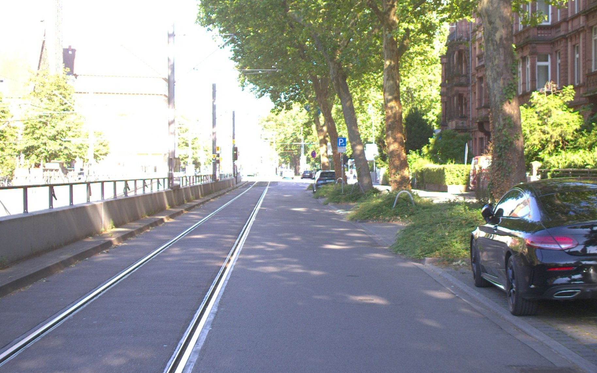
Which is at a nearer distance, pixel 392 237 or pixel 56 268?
pixel 56 268

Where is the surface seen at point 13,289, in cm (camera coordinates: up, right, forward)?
(-122, -340, 1332)

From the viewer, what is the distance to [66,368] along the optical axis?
8.49 metres

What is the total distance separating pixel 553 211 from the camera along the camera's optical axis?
10.9 metres

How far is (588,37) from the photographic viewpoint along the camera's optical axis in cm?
5855

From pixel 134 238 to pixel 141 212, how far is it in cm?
555

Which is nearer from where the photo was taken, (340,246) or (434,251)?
(434,251)

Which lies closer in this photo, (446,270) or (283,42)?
(446,270)

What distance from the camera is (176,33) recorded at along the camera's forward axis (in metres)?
42.3

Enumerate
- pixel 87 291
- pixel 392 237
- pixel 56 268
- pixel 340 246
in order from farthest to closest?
pixel 392 237 → pixel 340 246 → pixel 56 268 → pixel 87 291

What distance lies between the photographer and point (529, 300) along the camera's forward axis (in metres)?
11.4

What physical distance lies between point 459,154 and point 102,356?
69445 mm

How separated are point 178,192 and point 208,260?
20.9 meters

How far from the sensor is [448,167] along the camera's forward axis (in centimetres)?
6572

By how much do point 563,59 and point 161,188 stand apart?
34455 millimetres

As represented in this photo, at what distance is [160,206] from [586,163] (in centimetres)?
1437

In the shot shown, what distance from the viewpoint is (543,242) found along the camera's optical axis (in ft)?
36.3

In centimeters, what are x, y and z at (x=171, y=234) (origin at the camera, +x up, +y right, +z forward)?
(-110, -297, 2612)

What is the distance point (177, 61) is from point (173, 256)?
2354cm

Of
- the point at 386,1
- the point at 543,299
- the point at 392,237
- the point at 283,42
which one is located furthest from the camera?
the point at 283,42

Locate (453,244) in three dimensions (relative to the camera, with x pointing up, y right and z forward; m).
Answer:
(-0.92, 2.47, 17.94)

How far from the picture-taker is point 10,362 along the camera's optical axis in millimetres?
9032

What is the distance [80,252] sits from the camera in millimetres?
18530
